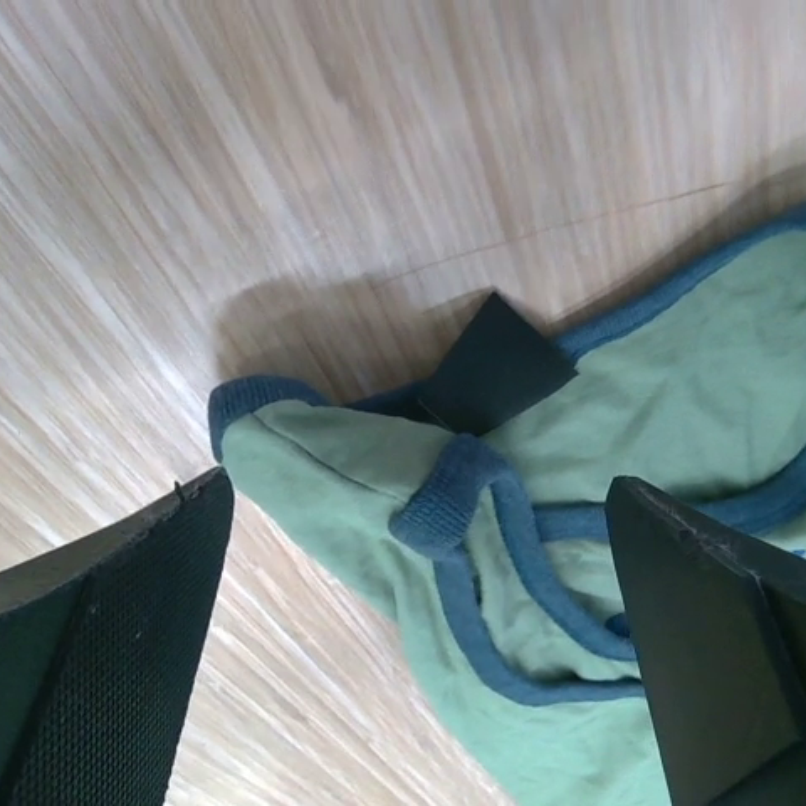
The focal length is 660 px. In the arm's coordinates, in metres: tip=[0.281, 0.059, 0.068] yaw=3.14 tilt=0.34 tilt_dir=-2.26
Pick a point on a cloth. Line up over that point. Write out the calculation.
Cloth: pixel (768, 387)
Spot straight below the gripper: (384, 356)
Gap right in the image ≈ 0.138 m
Gap up in the image ≈ -0.029 m
Image right, in the arm's axes = (cos(yaw), sin(yaw)) = (cos(3.14), sin(3.14)) = (-1.000, 0.002)
Image up, in the arm's axes = (-sin(yaw), cos(yaw)) = (-0.002, -1.000)
Move = gap right * image right + gap up * image up = 0.138 * (-1.000, 0.002) + (-0.029) * (-0.002, -1.000) = (-0.138, 0.029) m
New position = tip + move = (0.281, 0.059) + (-0.138, 0.029) = (0.143, 0.088) m
Length of the move = sqrt((-0.138)^2 + 0.029^2) = 0.141 m
Lined up to begin with (within 0.02 m)? 0.141 >= 0.02, so no
